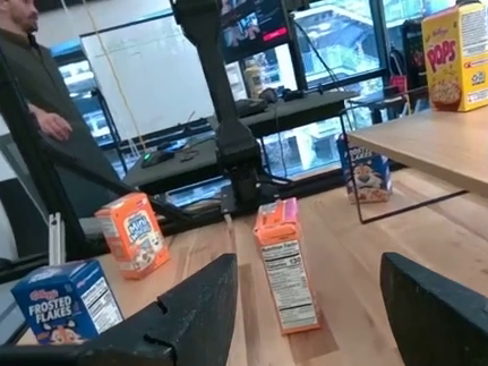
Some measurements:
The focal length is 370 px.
Prompt: If the camera pans steadily, which direction, right or left, keeps the yellow box located at column 456, row 41 in view the longest?
Response: Right.

Prompt: Trimming one side off the image so that the yellow box located at column 456, row 41 is cut out, which side goes, the left or right?
Response: Right.

